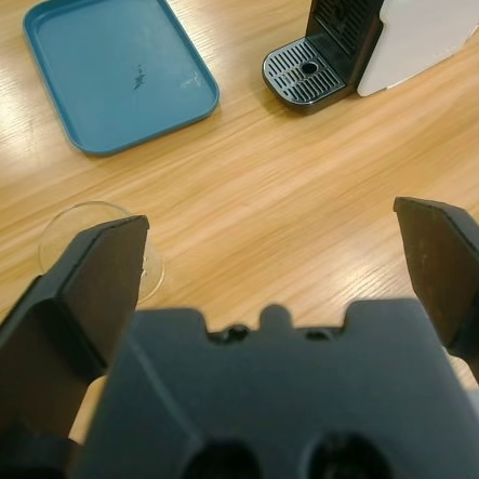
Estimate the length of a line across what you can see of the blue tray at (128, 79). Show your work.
Physical size ~ 17.3 cm
Opposite edges: (49, 90), (186, 35)
Size in pixels = sqrt((186 - 49)**2 + (90 - 35)**2) = 148 px
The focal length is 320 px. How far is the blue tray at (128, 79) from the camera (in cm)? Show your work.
Depth = focal length * physical size / size in pixels = 320 * 17.3 / 148 = 37.4 cm
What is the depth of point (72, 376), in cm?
8.2
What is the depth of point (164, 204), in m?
0.34
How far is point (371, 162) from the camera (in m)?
0.37
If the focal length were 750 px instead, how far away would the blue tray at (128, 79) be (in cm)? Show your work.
Depth = focal length * physical size / size in pixels = 750 * 17.3 / 148 = 87.7 cm
